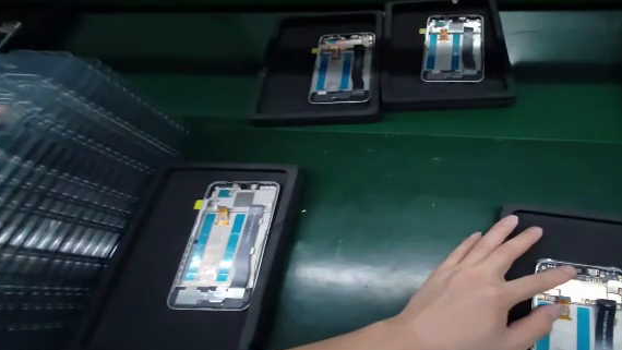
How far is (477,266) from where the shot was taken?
0.250 metres

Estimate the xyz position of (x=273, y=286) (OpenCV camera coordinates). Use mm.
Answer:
(-32, 134, 328)

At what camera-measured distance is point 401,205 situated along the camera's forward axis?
1.124ft

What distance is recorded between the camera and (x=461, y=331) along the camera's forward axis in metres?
0.213

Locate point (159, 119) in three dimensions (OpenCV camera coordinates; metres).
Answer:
(-0.154, -0.078, 0.446)

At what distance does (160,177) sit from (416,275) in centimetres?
30.8

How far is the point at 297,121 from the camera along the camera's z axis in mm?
437

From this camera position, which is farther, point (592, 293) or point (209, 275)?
point (209, 275)

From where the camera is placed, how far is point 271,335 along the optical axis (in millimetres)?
318

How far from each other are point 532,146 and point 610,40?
0.879 ft

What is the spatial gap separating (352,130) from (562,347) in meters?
0.343

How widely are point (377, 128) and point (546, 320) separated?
11.82 inches

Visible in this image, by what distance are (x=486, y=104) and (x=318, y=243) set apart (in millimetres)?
279

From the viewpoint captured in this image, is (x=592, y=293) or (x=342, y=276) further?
(x=342, y=276)

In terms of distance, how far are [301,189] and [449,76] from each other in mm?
251

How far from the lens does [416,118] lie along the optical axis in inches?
15.40

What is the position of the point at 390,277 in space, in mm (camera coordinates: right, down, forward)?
(71, 125, 307)

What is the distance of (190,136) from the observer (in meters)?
0.471

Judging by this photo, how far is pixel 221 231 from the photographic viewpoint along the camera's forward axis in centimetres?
37.6

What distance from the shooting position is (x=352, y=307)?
0.999 feet
